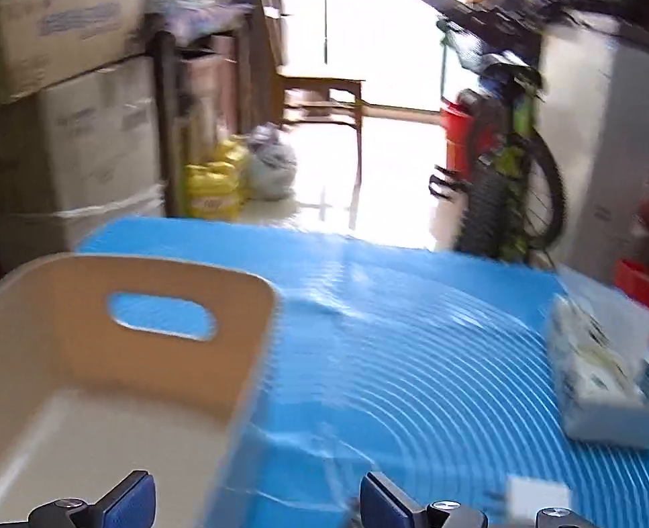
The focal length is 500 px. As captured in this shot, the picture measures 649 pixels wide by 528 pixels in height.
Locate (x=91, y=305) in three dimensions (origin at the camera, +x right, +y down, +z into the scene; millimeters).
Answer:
(-173, 27, 347)

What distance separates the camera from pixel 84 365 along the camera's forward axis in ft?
1.201

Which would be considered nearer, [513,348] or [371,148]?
[513,348]

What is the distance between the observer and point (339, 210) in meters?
1.833

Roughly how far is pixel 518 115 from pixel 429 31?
2.231m

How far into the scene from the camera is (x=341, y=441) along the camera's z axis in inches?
13.73

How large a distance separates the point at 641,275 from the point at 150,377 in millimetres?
1072

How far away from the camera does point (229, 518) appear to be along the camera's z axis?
0.230 meters

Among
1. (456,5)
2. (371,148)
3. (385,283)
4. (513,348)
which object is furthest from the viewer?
(371,148)

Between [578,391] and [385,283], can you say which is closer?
[578,391]

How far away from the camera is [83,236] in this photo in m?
0.982

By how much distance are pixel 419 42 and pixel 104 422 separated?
3047 millimetres

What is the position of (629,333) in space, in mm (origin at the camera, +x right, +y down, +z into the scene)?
(233, 40, 329)

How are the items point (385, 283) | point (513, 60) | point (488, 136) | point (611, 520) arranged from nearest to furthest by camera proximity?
point (611, 520) → point (385, 283) → point (513, 60) → point (488, 136)

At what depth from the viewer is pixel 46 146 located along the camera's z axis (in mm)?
829

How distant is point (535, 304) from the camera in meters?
0.523

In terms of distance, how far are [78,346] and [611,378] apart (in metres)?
0.424

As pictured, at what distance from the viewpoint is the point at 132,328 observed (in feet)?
1.160

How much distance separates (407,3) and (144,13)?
7.124 ft

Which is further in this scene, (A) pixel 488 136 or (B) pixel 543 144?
(A) pixel 488 136

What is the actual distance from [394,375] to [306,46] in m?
2.892

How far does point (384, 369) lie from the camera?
0.419m

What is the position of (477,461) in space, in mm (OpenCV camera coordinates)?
(116, 139, 337)
